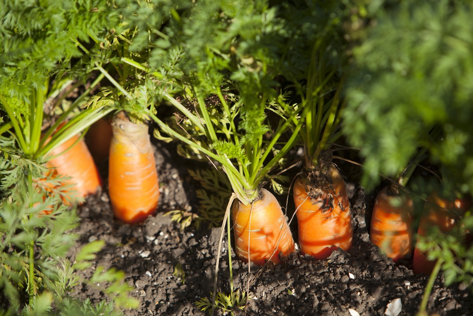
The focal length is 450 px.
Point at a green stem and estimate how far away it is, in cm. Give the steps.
Pixel: (30, 245)
Edge pixels: (30, 173), (31, 305)
Apparent size = √((31 − 30)² + (305 − 173)²) = 132 px
Real size ≈ 8.6 cm
Distance = focal length × real size ÷ apparent size = 450 × 8.6 ÷ 132 = 29.3 cm
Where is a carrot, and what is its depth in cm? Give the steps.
Pixel: (132, 171)
Edge pixels: (122, 111), (135, 221)
Apparent size = √((135 − 122)² + (221 − 111)²) = 111 px
Real size ≈ 9.4 cm
Distance = focal length × real size ÷ apparent size = 450 × 9.4 ÷ 111 = 38.1 cm
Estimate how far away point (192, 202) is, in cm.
39.4
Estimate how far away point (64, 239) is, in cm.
27.9
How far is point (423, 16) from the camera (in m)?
0.191
